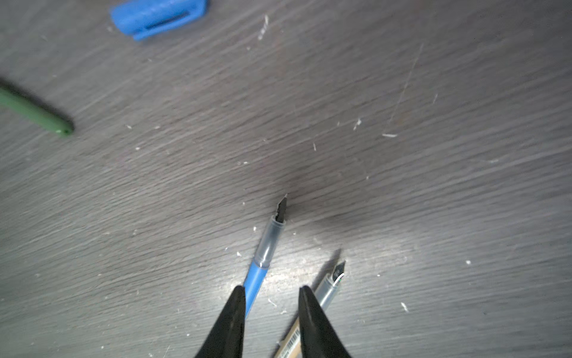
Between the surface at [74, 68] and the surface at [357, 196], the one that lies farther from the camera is the surface at [74, 68].
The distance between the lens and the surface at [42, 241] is 17.2cm.
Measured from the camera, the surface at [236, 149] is 12.7cm away.
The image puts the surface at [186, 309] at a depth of 15.5cm.
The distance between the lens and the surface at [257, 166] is 12.6cm.
